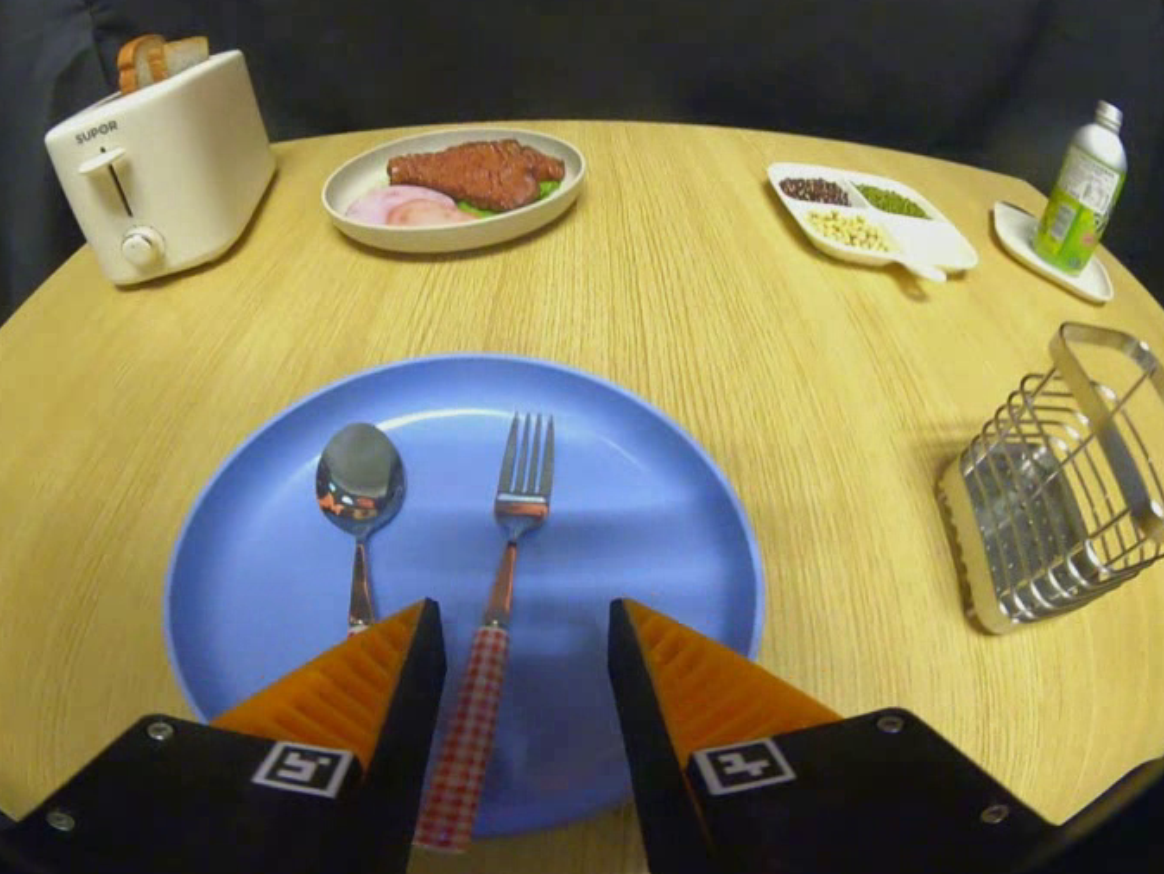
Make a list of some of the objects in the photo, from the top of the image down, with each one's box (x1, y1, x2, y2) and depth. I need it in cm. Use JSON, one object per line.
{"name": "white toaster", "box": [45, 50, 276, 285], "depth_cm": 31.6}
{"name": "white divided plate", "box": [323, 128, 585, 254], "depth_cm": 44.8}
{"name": "brown cooked meat", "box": [389, 140, 565, 211], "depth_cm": 40.4}
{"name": "white divided plate", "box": [767, 162, 979, 273], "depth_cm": 33.7}
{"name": "blue plate", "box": [166, 354, 763, 836], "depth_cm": 19.1}
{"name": "metal spoon", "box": [316, 423, 406, 634], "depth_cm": 21.7}

